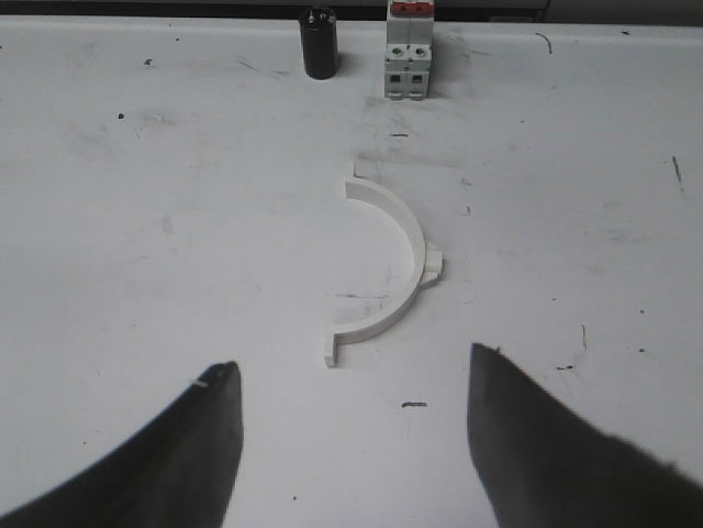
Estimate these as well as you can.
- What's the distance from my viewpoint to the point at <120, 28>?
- That's 51.4cm.
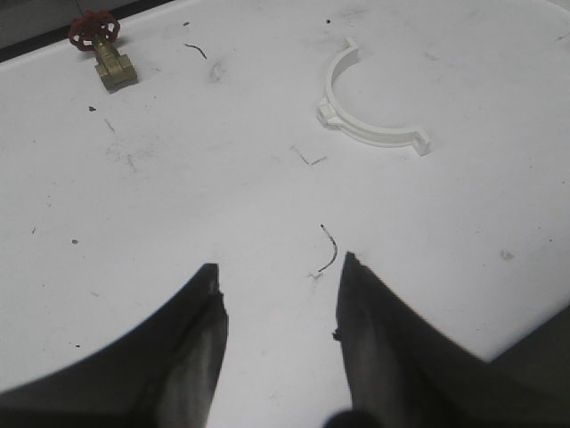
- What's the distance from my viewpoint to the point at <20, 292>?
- That's 33.9cm.
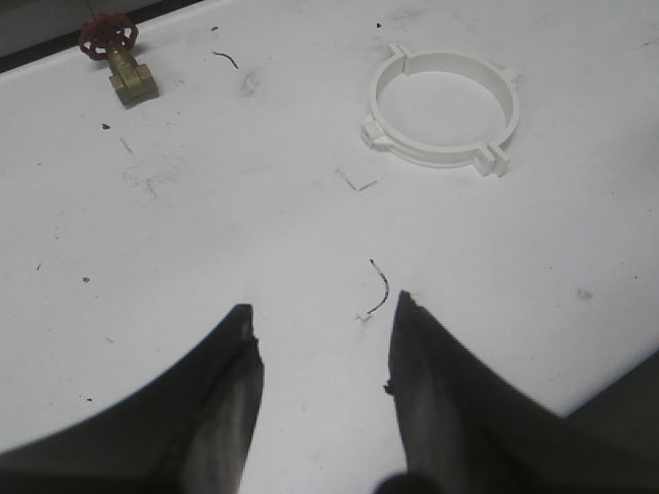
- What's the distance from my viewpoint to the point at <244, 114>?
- That's 44.0cm.
